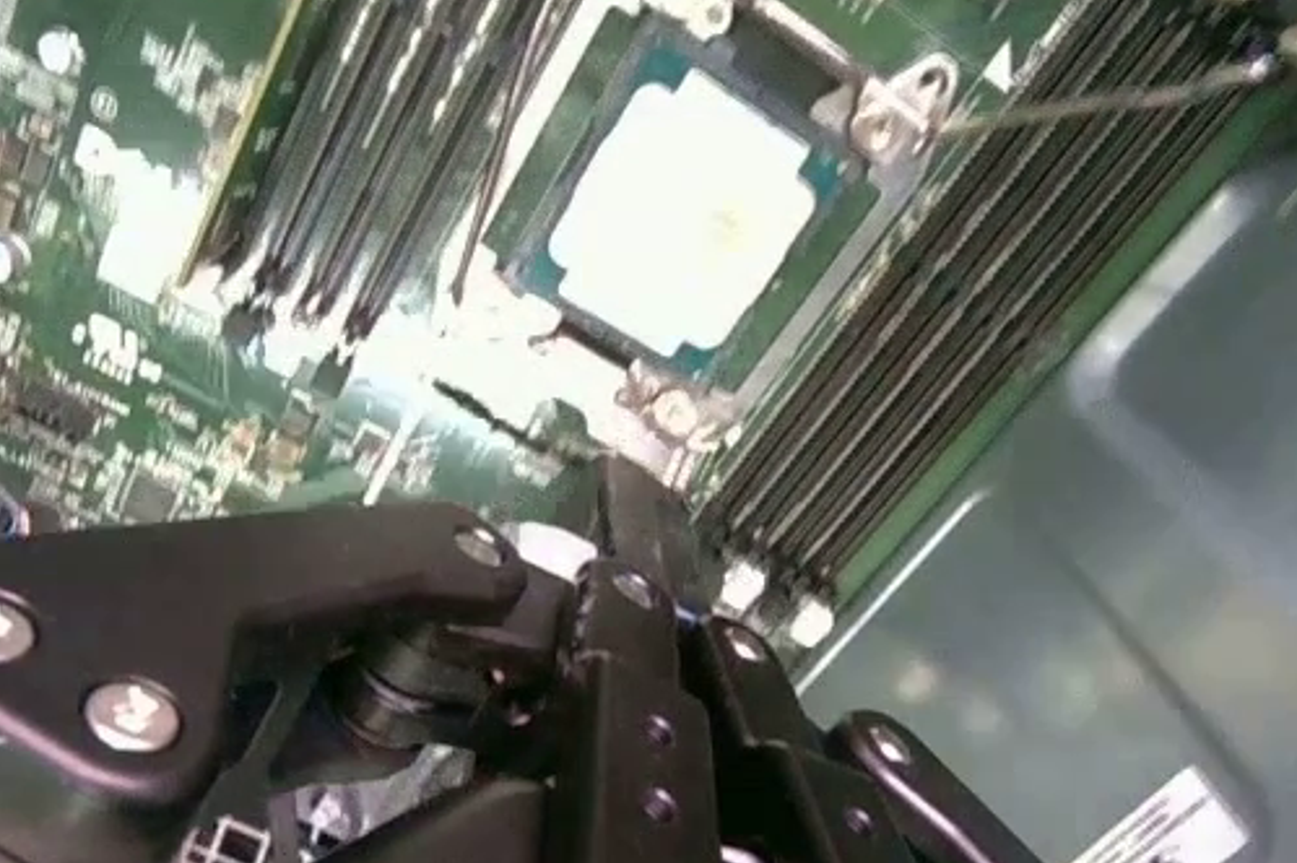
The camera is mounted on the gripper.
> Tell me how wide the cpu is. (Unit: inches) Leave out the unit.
1.7
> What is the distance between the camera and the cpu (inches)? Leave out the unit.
8.1
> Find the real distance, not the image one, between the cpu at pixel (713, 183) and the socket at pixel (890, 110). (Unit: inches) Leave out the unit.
1.4
